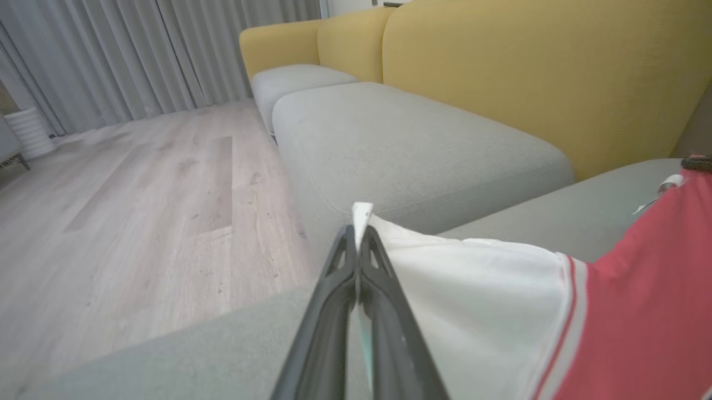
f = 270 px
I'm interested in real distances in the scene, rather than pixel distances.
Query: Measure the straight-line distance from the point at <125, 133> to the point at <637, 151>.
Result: Around 324.1 centimetres
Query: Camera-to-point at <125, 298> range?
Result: Around 77.6 centimetres
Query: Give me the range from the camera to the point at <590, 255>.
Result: Around 27.4 centimetres
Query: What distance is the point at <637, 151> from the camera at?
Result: Around 56.3 centimetres
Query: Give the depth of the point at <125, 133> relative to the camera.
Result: Around 234.1 centimetres
